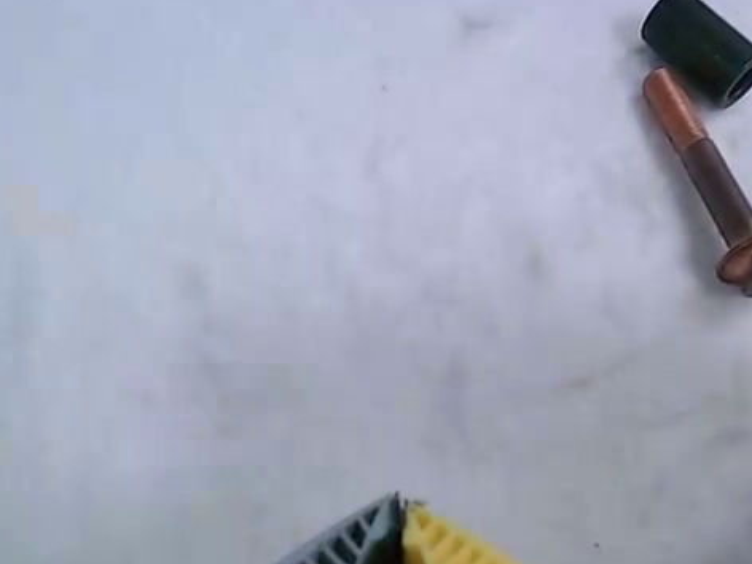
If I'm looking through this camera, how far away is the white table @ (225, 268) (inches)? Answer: 7in
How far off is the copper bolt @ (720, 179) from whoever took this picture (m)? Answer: 0.19m
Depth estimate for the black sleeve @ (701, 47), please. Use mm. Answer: 203mm
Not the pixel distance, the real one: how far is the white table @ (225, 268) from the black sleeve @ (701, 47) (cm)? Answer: 15cm
